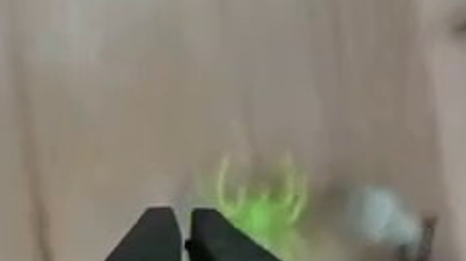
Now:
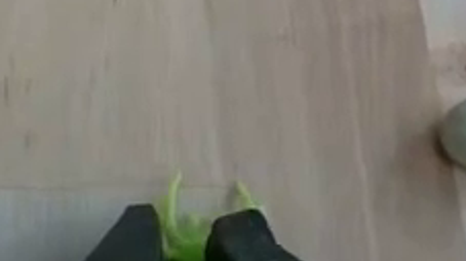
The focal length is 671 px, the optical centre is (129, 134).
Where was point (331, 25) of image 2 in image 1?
[332, 11]
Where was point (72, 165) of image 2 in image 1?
[133, 166]
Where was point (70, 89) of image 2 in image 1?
[122, 107]
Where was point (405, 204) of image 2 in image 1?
[396, 156]
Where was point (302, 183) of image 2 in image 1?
[311, 153]
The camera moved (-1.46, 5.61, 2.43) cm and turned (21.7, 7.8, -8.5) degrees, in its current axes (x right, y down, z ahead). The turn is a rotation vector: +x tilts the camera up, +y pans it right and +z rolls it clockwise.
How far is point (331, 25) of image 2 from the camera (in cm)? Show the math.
In image 1: (332, 11)
Lens distortion: small
Without the rotation = (332, 11) rotated by (-21.7, -7.8, 8.5) degrees = (233, 292)
Disparity in y = 292 − 25 = 267 px
Pixels from centre = 292 − 134 = 158 px
Depth = (focal length × move down − pixels from centre × move ahead) / disparity = (671 × 5.61 − 158 × 2.43) / 267 = (3764.31 − 383.94) / 267 = 3380.37 / 267 = 12.7 cm
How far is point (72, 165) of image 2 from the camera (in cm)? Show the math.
In image 1: (133, 166)
Lens distortion: small
Without the rotation = (133, 166) rotated by (-21.7, -7.8, 8.5) degrees = (10, 433)
Disparity in y = 433 − 165 = 268 px
Pixels from centre = 433 − 134 = 299 px
Depth = (focal length × move down − pixels from centre × move ahead) / disparity = (671 × 5.61 − 299 × 2.43) / 268 = (3764.31 − 726.57) / 268 = 3037.74 / 268 = 11.3 cm
